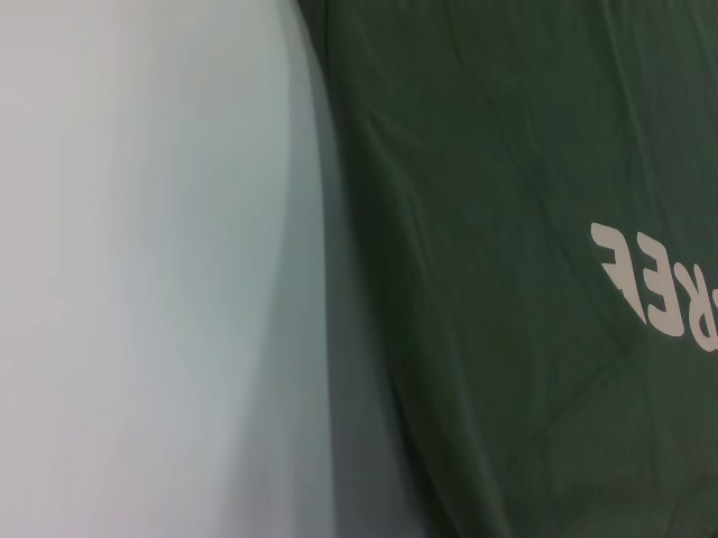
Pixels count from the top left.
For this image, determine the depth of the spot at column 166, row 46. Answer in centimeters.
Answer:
around 20 cm
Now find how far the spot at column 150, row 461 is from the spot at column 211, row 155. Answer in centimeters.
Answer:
around 9 cm
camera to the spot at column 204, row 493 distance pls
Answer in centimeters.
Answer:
around 17 cm
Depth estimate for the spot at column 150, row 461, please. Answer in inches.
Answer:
around 7 in
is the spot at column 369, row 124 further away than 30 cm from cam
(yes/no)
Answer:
no
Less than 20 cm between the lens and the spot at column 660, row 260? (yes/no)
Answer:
no
